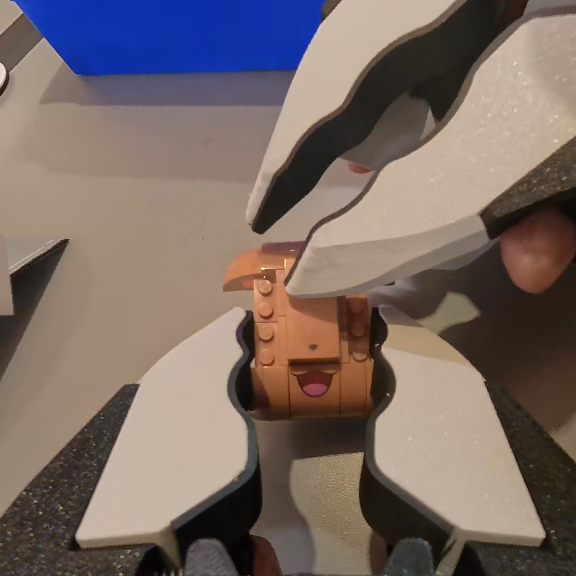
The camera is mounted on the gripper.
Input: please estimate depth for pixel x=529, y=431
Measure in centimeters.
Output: 7.4 centimeters
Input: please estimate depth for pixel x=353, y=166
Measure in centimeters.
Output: 19.9 centimeters
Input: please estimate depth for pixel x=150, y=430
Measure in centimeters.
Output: 7.9 centimeters
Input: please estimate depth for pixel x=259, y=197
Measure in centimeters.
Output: 12.2 centimeters
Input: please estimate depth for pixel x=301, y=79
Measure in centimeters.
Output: 11.5 centimeters
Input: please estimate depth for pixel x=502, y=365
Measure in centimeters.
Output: 15.3 centimeters
